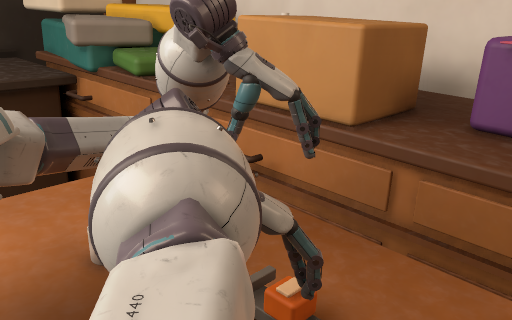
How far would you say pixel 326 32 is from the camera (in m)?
1.357

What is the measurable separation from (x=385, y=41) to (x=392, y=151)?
357mm

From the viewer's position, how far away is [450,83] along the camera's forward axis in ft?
6.625

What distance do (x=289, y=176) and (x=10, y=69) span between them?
1921 millimetres

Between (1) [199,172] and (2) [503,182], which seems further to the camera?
(2) [503,182]

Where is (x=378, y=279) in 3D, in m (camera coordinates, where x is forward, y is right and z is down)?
(0.971, 0.261, 0.255)

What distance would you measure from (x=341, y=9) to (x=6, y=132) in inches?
76.75

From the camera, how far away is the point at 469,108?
5.614ft

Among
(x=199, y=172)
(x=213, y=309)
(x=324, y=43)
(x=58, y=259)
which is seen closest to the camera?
(x=213, y=309)

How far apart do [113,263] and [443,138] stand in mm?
1170

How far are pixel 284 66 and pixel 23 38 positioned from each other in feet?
7.711

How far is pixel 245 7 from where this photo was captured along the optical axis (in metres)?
2.778

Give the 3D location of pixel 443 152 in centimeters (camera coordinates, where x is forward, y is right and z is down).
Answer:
(117.5, 48.4, -1.9)

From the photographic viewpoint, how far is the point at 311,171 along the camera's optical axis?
4.900 feet

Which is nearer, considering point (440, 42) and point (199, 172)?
point (199, 172)

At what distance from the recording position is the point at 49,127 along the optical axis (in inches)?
33.46

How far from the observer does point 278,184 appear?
1.596 m

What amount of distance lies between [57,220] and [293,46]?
33.98 inches

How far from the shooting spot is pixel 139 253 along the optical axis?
10.85 inches

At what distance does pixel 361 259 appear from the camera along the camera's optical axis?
3.425ft

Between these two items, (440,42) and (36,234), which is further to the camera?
(440,42)

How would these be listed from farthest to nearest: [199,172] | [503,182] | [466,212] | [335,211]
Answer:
[335,211], [466,212], [503,182], [199,172]

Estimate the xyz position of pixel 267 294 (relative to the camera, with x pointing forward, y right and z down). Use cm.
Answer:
(78.4, 2.0, 23.2)
